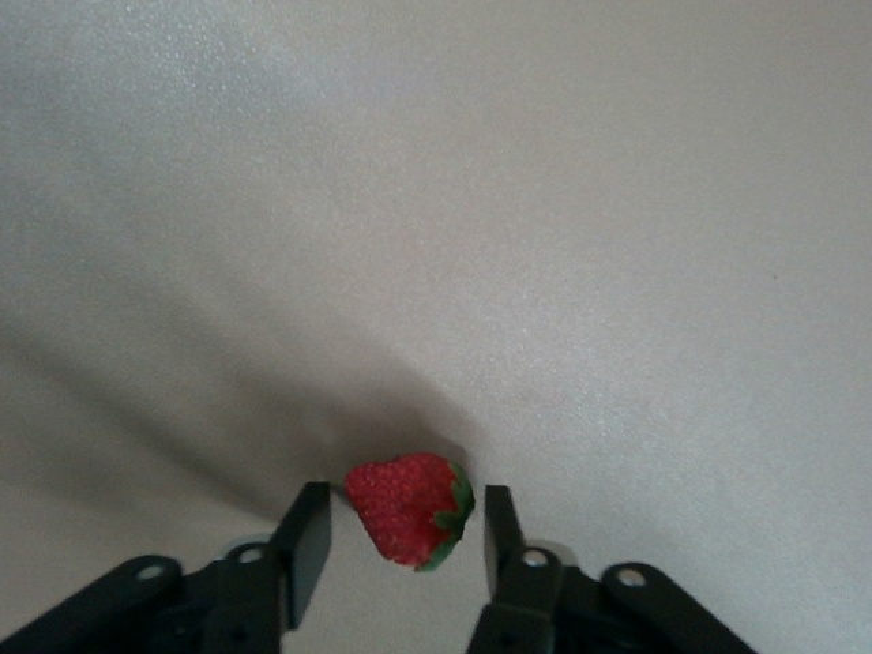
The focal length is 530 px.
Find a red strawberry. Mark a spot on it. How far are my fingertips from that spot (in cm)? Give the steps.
Where the fingertips would meet: at (407, 532), depth ≈ 16.4 cm
Red strawberry: at (413, 503), depth ≈ 13.7 cm
Forward = object depth - fingertip depth = 13.7 - 16.4 = -2.7 cm
Right of the fingertips ≈ 0.3 cm
Down from the fingertips ≈ -1.8 cm
Total distance = √(forward² + right² + down²) = √((-2.7)² + 0.3² + (-1.8)²) = 3.3 cm
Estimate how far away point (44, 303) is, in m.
0.138
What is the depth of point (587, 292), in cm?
16.0
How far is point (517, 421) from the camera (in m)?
0.163
